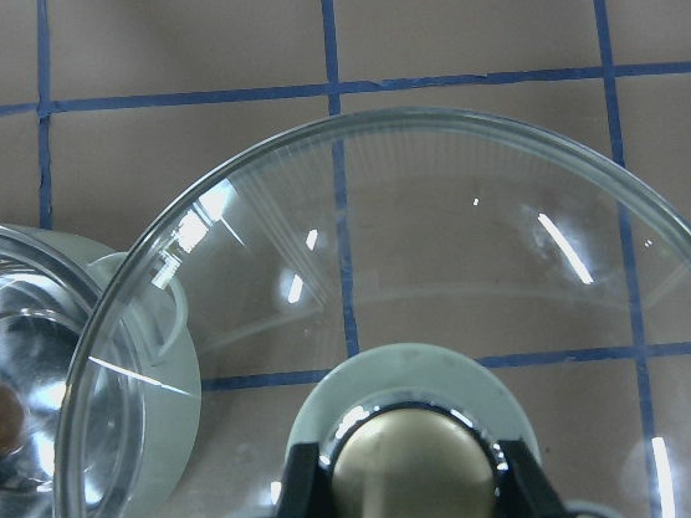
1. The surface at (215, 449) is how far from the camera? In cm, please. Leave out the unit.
45.8
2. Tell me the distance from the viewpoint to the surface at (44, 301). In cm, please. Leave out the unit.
42.6
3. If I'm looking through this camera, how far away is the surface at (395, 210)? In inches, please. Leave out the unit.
16.6
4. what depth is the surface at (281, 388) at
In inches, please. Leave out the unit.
18.3
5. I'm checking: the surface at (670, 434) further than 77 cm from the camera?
no
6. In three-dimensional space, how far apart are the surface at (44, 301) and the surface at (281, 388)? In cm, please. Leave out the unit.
18.7
